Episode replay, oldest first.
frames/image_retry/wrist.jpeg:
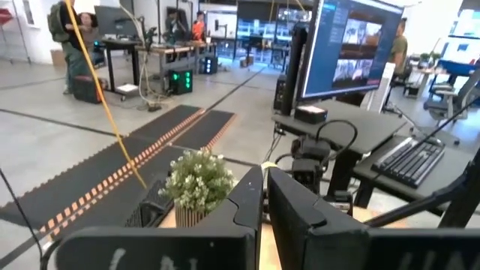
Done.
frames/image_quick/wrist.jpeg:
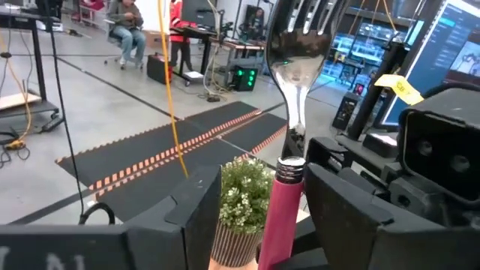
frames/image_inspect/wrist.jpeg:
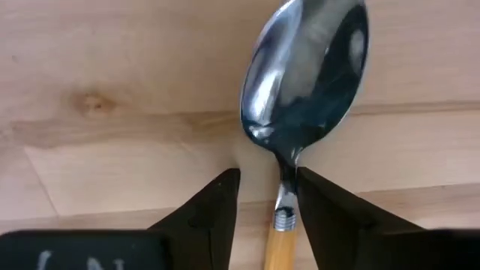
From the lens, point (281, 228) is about 0.12 metres away.
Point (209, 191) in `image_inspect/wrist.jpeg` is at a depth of 0.08 metres.
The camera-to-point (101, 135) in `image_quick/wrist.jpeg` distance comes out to 2.30 metres.
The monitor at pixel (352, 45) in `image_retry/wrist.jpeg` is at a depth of 1.03 metres.
